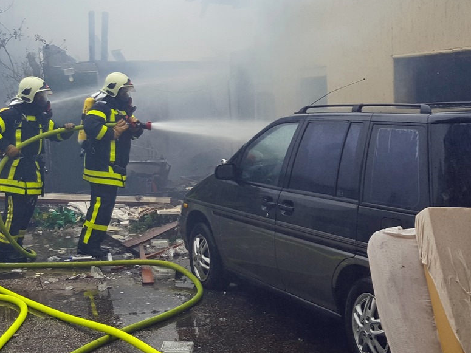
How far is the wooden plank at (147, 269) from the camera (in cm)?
594.5
